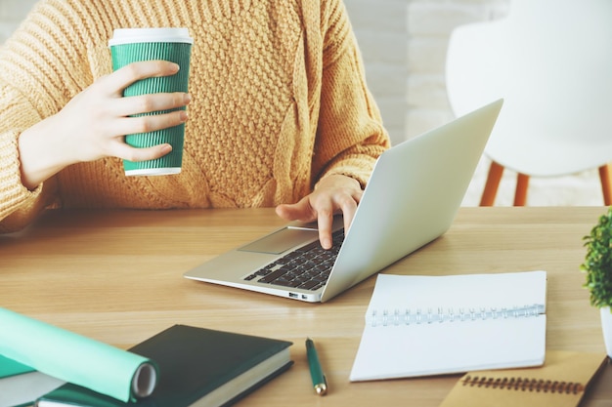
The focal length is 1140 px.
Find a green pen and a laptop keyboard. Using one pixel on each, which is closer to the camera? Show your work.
Green pen: pixel (316, 368), depth ~ 107.0 cm
Laptop keyboard: pixel (302, 266), depth ~ 132.5 cm
Depths: 107.0 < 132.5
Closer: green pen
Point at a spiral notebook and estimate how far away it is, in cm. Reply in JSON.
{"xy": [452, 324], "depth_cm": 114.8}
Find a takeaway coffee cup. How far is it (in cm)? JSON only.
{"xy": [167, 84], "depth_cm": 133.4}
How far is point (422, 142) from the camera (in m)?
1.26
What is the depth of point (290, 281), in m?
1.28
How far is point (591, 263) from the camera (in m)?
0.99
